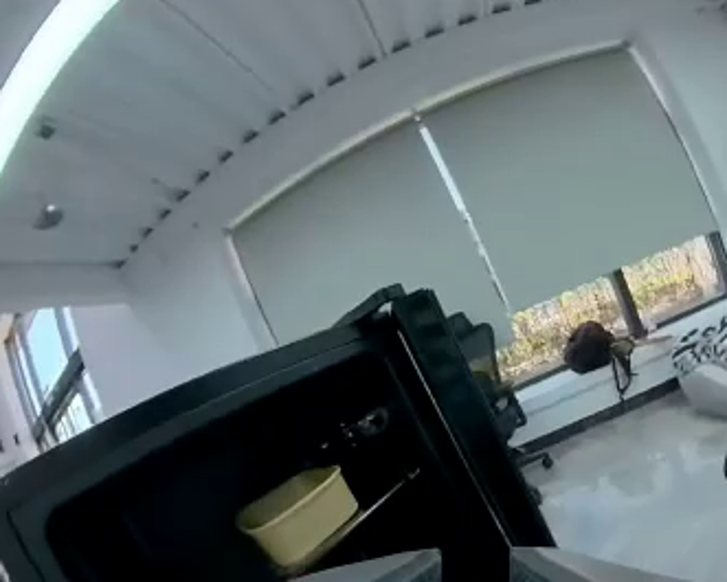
Estimate the camera's range to point [348, 304]. Give it in meters. Roughly 2.46 meters.
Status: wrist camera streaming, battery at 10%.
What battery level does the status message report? The status message reports a battery level of 10%.
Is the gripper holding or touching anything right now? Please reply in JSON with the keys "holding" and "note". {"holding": null, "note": "Nothing can be seen held between the grey jaws at the bottom edge."}
Tell me how far into the scene point [321, 297] sits, measured from the camera. Give it in meters. The camera is 2.53 meters from point [321, 297].
Distance of the container at [299, 512] from camera < 0.19 meters? True or false? False.
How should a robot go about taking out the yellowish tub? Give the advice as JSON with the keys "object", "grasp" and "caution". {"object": "yellowish tub", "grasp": "Reach in through the open front and pinch one wall at the rim, or support it from the sides.", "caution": "Keep it level in case there is something inside, and avoid bumping the black walls or door."}
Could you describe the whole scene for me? The tilted view shows a bright white room with a ribbed ceiling and large windows mostly covered by pale roller blinds. In front is a black, open box-like appliance with a yellowish tub inside. Behind it are a dark office chair, a shiny pale floor and a dark bag by the window.
I'm wondering how far point [543, 84] is from the container at [299, 512]. Give it in meters. About 2.87 meters apart.
